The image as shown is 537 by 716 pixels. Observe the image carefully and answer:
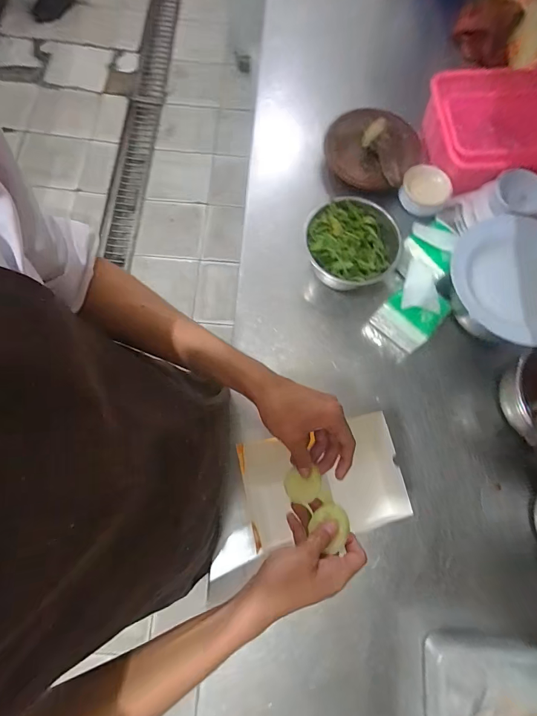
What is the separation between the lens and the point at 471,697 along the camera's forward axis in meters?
0.464

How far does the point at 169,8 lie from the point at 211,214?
129.2 centimetres

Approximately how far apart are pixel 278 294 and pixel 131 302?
1.224 feet

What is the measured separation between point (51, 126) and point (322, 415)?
254.4 cm

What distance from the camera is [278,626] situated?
0.539 meters

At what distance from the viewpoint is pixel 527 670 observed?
1.528 ft

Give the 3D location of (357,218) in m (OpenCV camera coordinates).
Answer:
(0.159, -0.252, 0.654)

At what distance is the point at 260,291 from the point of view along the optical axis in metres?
0.699

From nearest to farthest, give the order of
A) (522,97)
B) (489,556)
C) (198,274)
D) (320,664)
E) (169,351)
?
(169,351) < (320,664) < (489,556) < (522,97) < (198,274)

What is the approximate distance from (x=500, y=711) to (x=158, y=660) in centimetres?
44.8

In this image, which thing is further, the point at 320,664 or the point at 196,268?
the point at 196,268

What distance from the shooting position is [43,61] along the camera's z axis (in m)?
1.900

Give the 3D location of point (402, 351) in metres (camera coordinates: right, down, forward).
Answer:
(0.244, -0.012, 0.661)

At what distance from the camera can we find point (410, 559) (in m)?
0.562

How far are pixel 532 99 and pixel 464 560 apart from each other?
0.844m

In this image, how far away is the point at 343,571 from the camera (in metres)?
0.369

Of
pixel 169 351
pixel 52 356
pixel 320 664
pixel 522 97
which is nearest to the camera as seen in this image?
pixel 52 356

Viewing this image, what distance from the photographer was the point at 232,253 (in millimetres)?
1654

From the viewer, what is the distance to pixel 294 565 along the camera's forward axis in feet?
1.130

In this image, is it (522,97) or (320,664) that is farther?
(522,97)

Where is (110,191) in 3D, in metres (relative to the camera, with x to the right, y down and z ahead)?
(-0.763, -0.807, 1.758)

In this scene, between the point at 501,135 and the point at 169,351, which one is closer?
the point at 169,351

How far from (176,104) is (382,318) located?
1.872m
